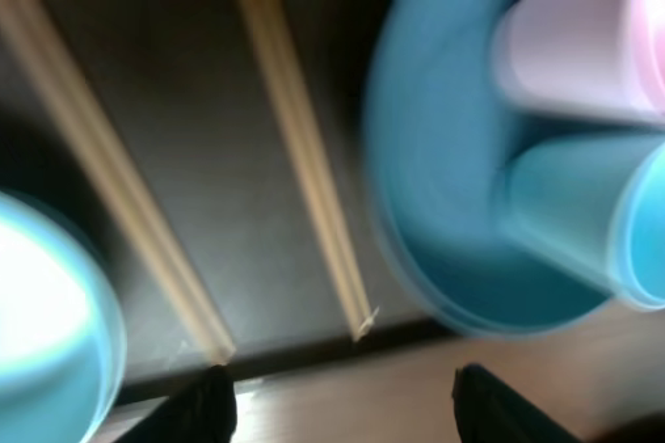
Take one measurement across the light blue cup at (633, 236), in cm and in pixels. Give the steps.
Physical size ≈ 7.4 cm
Endpoints: (624, 135), (640, 307)
Size in pixels = √((640 − 624)² + (307 − 135)²) = 173 px
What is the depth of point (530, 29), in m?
0.192
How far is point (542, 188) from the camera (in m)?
0.197
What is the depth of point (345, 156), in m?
0.207
